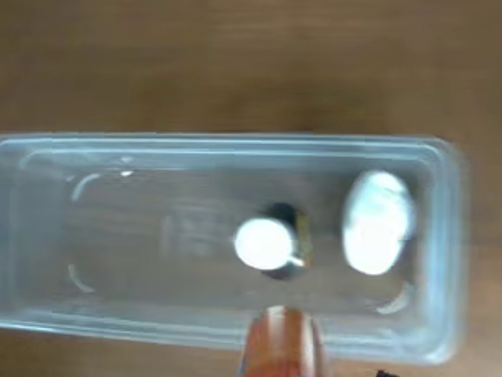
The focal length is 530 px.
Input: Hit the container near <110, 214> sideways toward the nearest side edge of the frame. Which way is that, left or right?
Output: left
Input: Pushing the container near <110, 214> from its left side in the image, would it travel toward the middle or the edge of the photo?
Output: the middle
